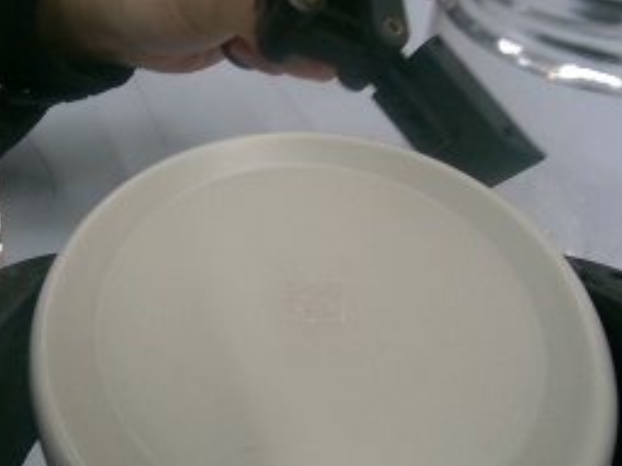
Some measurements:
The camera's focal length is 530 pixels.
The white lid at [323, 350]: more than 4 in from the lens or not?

Nope.

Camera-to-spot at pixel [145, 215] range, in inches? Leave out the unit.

3.2

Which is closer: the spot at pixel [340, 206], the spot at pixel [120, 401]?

spot at pixel [120, 401]

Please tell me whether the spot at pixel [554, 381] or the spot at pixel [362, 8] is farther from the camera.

spot at pixel [362, 8]

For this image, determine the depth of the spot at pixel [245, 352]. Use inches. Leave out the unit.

2.7

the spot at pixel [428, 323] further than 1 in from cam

Yep.

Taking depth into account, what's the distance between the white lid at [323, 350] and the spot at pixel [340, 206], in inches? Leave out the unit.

1.0

